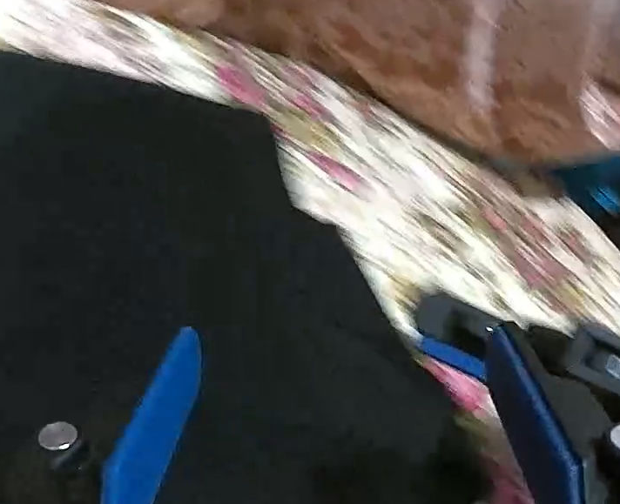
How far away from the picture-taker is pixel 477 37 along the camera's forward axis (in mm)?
613

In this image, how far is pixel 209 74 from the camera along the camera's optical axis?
0.491 metres

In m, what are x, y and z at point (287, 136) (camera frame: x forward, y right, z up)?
(0.503, -0.022, 0.110)

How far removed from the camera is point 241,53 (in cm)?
58.2

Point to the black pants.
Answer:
[36, 278]

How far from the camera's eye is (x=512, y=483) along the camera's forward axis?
29.9 cm

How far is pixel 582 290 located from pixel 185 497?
622 mm

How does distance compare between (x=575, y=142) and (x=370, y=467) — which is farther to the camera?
(x=575, y=142)

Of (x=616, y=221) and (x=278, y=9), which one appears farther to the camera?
(x=616, y=221)

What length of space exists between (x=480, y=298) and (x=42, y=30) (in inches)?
18.03

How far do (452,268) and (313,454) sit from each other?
11.95 inches

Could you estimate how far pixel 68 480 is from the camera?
70 millimetres

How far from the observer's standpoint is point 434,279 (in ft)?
1.506

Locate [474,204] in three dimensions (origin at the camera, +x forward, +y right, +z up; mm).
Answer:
(651, 207, 57)

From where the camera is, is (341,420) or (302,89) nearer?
(341,420)

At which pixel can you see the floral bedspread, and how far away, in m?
(427, 209), 0.570 m

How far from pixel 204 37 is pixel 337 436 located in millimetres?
454

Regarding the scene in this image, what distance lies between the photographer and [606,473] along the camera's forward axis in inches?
2.77

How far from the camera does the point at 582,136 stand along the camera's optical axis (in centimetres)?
68.3
